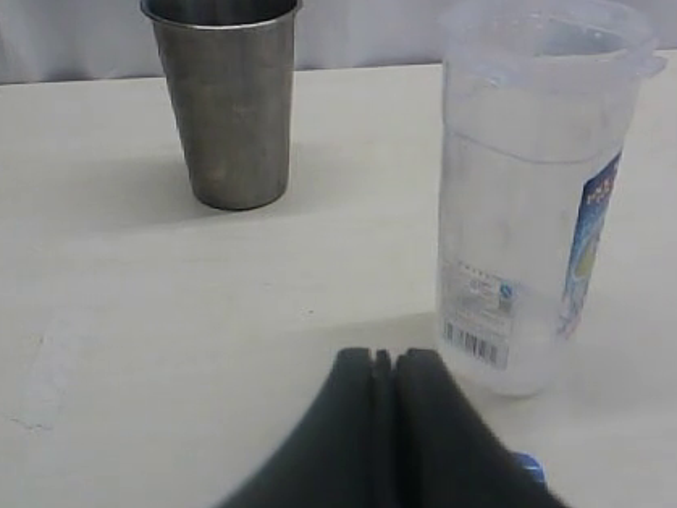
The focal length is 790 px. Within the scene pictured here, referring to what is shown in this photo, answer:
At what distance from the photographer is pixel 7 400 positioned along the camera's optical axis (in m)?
0.374

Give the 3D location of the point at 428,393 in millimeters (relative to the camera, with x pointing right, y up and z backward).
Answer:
(11, -17, -98)

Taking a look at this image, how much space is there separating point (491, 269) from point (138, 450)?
16.7 cm

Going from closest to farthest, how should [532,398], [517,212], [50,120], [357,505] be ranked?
[357,505] < [517,212] < [532,398] < [50,120]

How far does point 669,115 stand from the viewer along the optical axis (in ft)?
1.985

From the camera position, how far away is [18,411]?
0.368 metres

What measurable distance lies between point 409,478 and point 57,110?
588 millimetres

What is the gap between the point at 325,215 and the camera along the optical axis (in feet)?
1.623

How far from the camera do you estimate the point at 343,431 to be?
0.291 feet

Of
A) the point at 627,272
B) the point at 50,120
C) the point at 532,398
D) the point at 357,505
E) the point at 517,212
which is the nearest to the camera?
the point at 357,505

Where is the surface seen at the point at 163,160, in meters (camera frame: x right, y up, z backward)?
(-0.118, 0.064, -0.553)

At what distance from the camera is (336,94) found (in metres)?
0.643

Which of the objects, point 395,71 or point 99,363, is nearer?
point 99,363

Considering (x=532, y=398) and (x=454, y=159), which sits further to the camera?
(x=532, y=398)

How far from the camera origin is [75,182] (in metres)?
0.532

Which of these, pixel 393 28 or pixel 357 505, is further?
pixel 393 28

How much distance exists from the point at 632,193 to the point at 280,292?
0.246 meters

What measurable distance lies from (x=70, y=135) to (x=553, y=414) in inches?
15.79

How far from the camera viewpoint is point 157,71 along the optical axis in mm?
670

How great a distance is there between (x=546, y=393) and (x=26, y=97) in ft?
1.545

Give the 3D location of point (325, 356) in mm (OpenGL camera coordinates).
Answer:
(-6, -50, -391)

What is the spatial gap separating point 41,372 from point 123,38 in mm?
348

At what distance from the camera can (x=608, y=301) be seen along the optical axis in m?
0.420
